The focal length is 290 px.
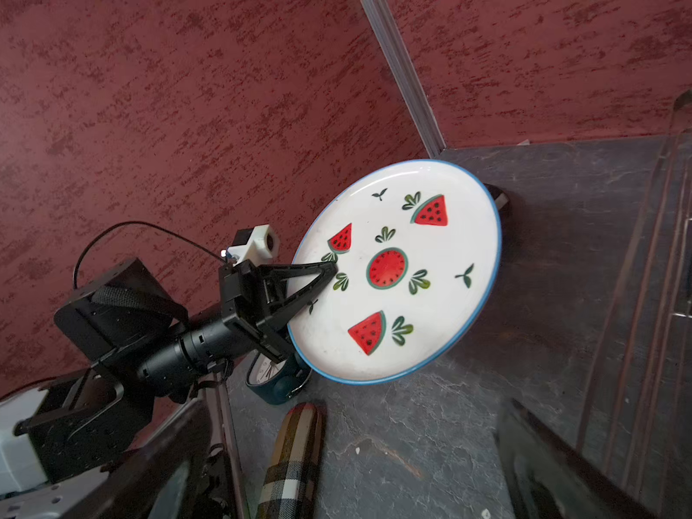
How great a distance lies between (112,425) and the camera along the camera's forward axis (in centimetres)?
25.0

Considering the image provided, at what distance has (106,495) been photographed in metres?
0.063

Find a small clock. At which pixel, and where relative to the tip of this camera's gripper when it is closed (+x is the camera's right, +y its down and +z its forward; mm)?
(273, 377), offset (-106, 114, 338)

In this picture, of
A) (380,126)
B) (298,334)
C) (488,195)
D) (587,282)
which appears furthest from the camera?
(380,126)

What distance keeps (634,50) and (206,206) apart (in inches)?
27.30

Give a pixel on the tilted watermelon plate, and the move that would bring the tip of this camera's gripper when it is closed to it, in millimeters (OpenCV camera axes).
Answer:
(398, 273), offset (45, -37, 157)

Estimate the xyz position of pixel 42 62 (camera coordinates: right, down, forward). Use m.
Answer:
(-0.436, -0.265, 0.416)

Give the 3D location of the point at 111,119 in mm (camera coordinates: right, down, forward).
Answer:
(-375, -211, 466)

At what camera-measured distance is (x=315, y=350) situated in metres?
0.255

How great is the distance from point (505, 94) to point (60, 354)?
35.96 inches

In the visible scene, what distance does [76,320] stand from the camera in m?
0.241

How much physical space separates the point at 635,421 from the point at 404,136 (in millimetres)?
656

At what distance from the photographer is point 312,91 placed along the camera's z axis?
23.66 inches

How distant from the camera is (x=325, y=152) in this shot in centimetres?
64.6

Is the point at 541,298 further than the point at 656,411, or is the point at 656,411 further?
the point at 541,298

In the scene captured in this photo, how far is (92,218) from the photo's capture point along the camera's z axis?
486mm

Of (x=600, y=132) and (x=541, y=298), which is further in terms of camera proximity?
(x=600, y=132)

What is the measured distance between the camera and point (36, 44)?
40.9cm

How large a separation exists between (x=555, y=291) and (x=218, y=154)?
0.572 meters
